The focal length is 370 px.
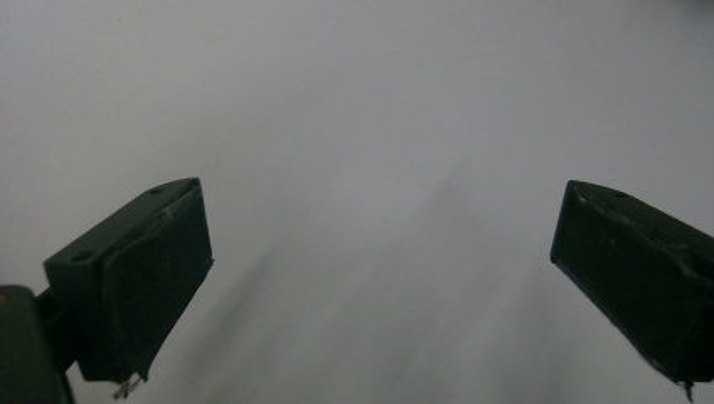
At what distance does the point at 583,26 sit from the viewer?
185 mm

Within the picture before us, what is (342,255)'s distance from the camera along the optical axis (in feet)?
0.415

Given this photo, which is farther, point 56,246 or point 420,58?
point 420,58

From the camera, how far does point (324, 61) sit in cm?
16.3

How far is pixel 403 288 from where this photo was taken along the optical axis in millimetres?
123

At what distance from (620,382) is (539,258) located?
0.044 metres

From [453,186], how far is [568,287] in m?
0.053

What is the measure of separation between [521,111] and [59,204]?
0.603 feet

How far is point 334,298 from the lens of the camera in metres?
0.120

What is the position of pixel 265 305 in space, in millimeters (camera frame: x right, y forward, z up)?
(-29, 118, -34)

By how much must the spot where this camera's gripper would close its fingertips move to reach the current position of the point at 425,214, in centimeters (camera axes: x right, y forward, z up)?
(1.5, 2.2, 0.2)

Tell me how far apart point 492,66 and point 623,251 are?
12.0 cm

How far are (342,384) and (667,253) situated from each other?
8.7 centimetres

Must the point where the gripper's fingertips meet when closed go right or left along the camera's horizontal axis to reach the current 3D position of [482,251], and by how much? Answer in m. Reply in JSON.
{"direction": "right", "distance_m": 0.034}

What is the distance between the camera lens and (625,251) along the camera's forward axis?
71 mm

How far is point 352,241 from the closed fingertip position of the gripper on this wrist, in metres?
0.021

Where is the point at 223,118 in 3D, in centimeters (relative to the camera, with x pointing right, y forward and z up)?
(-5.3, 14.7, 3.3)

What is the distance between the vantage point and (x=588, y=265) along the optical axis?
81mm

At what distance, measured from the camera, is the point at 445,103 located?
0.157 meters

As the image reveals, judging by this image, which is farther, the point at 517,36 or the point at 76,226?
the point at 517,36

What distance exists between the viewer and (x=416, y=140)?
148 mm

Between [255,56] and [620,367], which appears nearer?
[620,367]

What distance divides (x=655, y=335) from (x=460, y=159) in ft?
0.295

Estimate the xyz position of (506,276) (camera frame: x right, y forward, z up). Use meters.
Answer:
(0.052, 0.126, -0.026)

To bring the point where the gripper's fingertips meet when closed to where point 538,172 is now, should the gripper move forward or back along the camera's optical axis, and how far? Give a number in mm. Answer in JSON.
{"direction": "forward", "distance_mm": 32}
